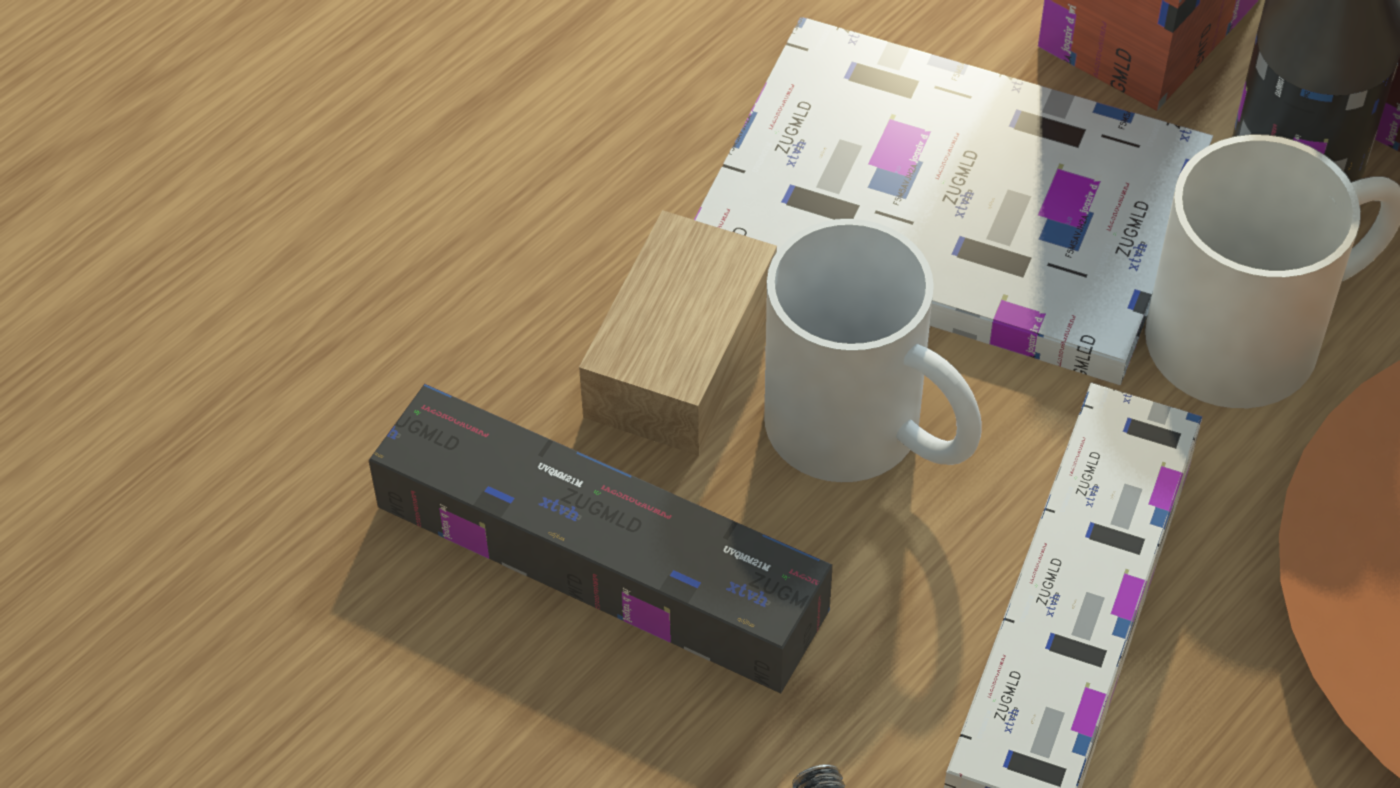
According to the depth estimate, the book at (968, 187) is 117.3 centimeters from the camera.
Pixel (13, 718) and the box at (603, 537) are 24.6 centimeters apart.
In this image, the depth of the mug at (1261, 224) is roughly 113.2 centimeters.
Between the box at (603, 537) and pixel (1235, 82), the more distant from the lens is pixel (1235, 82).
